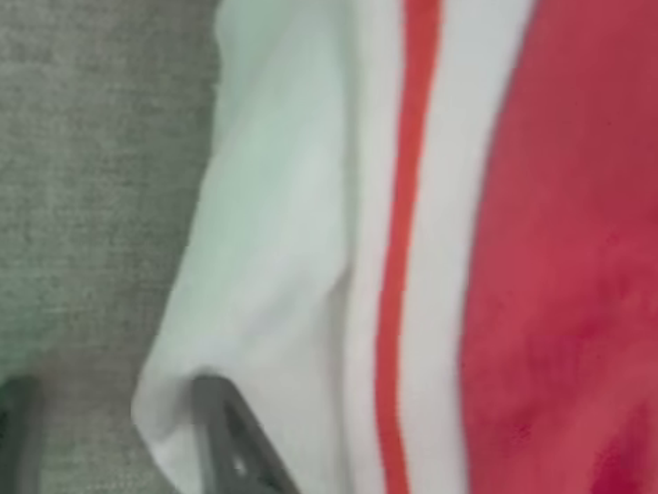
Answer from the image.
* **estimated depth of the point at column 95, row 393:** 3.5 inches
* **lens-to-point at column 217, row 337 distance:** 3.6 inches
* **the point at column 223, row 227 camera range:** 3.5 inches
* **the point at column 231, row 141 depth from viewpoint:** 3.6 inches
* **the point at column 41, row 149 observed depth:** 3.2 inches
